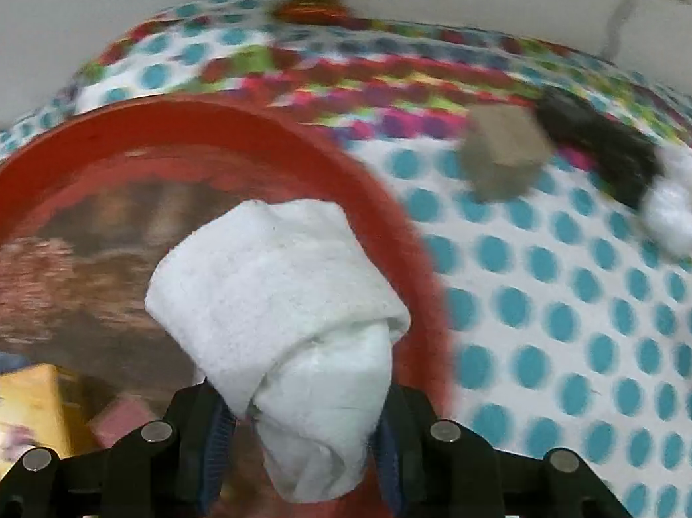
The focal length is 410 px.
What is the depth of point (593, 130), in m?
0.228
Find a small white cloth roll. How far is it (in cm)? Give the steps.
Pixel: (275, 301)
Endpoints: (223, 396), (385, 279)
Span in pixels = sqrt((385 - 223)**2 + (396 - 279)**2) = 200 px
Physical span ~ 4.9 cm
Depth = focal length * physical span / span in pixels = 410 * 4.9 / 200 = 10.0 cm
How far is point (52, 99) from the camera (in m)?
0.467
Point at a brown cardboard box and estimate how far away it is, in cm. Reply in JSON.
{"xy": [503, 152], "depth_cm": 20.7}
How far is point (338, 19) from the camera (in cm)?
33.2
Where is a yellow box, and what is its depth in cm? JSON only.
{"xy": [32, 406], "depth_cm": 15.4}
